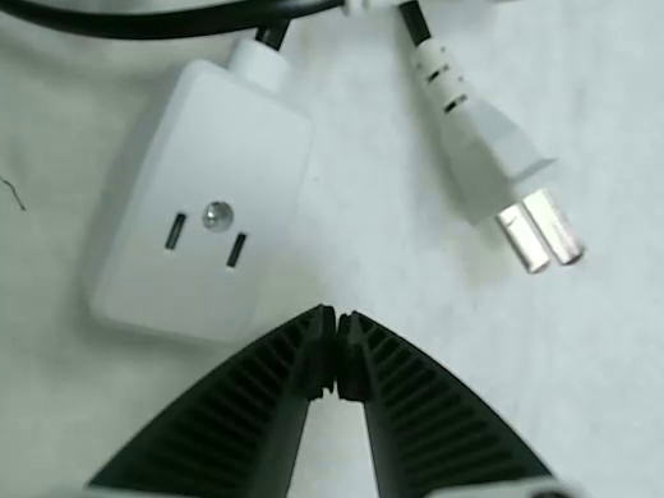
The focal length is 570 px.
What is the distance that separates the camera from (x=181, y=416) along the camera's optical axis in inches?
3.73

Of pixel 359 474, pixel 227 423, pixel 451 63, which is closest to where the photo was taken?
pixel 227 423

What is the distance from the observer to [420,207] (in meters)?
0.130

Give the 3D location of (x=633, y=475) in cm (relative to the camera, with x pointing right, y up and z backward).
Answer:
(7.6, -5.7, -14.1)

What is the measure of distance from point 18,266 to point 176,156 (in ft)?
0.179

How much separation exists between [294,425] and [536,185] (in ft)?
0.206

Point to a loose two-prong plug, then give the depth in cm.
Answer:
[492,155], 10.9 cm

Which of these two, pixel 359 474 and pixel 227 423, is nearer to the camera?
pixel 227 423

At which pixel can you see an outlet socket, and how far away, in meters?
(198, 204), 0.104 meters

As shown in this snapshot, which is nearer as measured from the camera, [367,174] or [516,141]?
[516,141]

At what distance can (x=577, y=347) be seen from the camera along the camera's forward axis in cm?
13.6

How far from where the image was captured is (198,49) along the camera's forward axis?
4.96 inches

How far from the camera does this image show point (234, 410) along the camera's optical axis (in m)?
0.096

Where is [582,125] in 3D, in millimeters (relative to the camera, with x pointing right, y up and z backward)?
(57, 28, -129)

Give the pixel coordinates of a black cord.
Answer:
(142, 19)

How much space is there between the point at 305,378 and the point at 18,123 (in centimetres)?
8.1

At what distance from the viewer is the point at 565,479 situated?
140mm

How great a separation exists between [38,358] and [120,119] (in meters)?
0.056

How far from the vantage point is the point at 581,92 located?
12.8 centimetres

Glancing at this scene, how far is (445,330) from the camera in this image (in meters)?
0.134
